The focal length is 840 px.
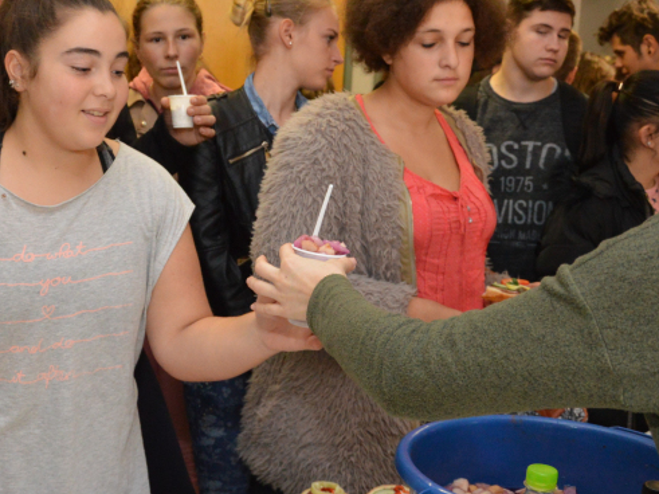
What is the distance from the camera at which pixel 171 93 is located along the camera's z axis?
123 inches

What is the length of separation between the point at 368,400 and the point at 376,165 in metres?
0.54

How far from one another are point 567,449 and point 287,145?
3.00 feet

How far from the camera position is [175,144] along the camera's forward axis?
2395mm

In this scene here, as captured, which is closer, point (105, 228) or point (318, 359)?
point (105, 228)

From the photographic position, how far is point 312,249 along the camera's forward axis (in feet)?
4.38

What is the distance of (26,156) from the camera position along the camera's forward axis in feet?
5.04

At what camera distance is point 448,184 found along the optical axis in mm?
2127

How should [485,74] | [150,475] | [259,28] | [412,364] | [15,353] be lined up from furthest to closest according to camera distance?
1. [485,74]
2. [259,28]
3. [150,475]
4. [15,353]
5. [412,364]

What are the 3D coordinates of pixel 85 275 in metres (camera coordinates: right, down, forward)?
(-0.44, 0.05, 1.51)

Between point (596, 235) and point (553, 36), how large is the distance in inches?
29.1

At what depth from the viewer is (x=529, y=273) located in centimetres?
280

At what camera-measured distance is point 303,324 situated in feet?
4.49

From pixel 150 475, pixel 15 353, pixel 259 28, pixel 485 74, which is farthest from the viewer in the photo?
pixel 485 74

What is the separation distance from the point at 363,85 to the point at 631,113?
3.07 metres

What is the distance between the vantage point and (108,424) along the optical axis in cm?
155

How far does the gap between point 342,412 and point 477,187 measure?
70 cm

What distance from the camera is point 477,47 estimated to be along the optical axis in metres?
2.32

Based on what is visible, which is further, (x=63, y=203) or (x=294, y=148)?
(x=294, y=148)

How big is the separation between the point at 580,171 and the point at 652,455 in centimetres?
154

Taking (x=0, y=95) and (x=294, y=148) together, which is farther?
(x=294, y=148)

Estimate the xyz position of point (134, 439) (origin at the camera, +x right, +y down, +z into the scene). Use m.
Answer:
(-0.38, 0.38, 1.63)

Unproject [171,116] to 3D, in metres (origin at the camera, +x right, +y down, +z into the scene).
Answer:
(-0.45, -0.37, 2.37)
